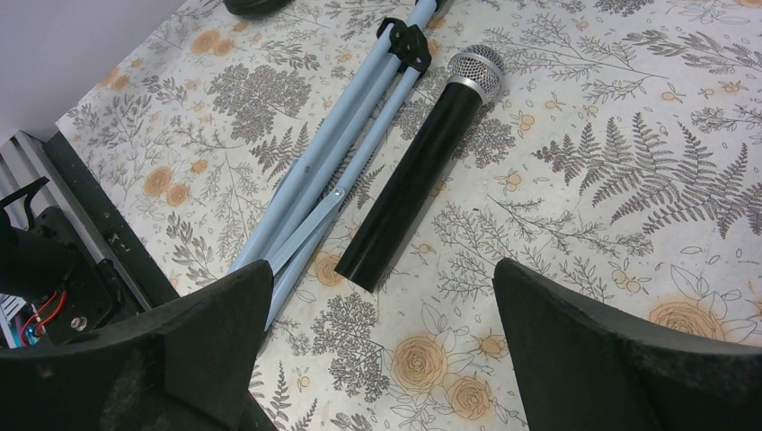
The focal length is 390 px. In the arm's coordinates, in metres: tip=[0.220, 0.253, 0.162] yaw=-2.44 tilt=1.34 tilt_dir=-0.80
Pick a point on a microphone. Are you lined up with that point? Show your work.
Microphone: at (477, 66)
Spot straight below the gripper: (447, 335)
Error right in the image: about 0.048 m
Error up in the image: about 0.203 m
Image right, in the arm's axes = (cos(yaw), sin(yaw)) = (cos(-2.44), sin(-2.44)) = (-0.764, -0.645)
Image up, in the arm's axes = (-sin(yaw), cos(yaw)) = (0.645, -0.764)
Move = error right * image right + error up * image up = 0.048 * (-0.764, -0.645) + 0.203 * (0.645, -0.764) = (0.094, -0.186) m
Goal = tip + move = (0.220, 0.253) + (0.094, -0.186) = (0.314, 0.067) m
Length of the move = sqrt(0.094^2 + (-0.186)^2) = 0.208 m
Lined up (within 0.02 m)? 0.208 >= 0.02, so no
